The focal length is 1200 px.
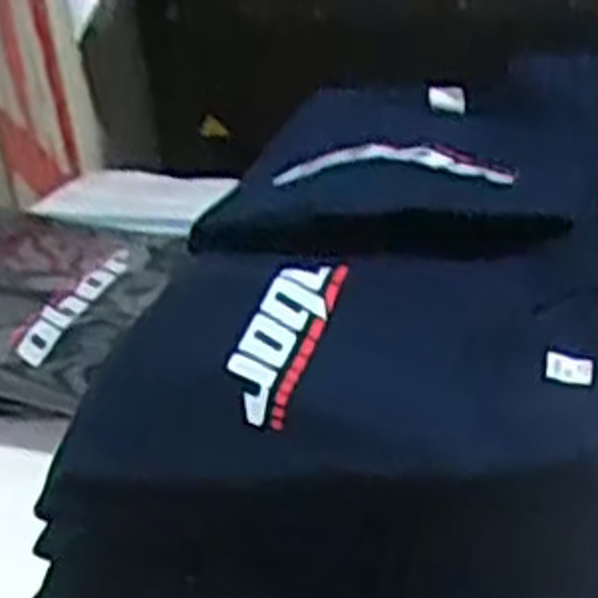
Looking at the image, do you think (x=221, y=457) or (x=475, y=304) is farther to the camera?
(x=475, y=304)

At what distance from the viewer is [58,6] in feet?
6.349

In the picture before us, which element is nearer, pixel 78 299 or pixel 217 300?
pixel 217 300

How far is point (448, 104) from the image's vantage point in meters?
1.143

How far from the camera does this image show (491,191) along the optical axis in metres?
0.987

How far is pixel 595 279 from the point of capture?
79.6 cm

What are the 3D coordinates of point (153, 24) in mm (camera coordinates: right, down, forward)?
(-296, -558, 2566)

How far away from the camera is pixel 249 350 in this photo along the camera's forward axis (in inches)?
29.58

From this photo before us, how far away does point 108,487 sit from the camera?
2.384 ft

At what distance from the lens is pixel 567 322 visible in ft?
2.569

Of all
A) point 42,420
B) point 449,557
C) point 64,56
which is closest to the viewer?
point 449,557

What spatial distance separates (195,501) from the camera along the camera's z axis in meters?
0.711

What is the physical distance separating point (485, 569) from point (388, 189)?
0.405 metres

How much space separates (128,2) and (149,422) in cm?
192.0

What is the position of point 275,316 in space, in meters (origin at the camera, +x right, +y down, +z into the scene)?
(-0.015, 0.012, 0.784)

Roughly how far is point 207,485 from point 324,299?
16.9 cm

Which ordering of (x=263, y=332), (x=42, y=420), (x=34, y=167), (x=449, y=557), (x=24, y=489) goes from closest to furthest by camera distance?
1. (x=449, y=557)
2. (x=263, y=332)
3. (x=24, y=489)
4. (x=42, y=420)
5. (x=34, y=167)

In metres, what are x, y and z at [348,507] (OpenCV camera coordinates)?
(0.028, 0.118, 0.669)

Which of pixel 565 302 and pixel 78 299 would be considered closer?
pixel 565 302

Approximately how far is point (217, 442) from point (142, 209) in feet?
3.068

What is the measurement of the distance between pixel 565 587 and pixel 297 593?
166 millimetres

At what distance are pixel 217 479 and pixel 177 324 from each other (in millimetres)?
102

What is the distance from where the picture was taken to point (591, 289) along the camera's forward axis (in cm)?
79.1
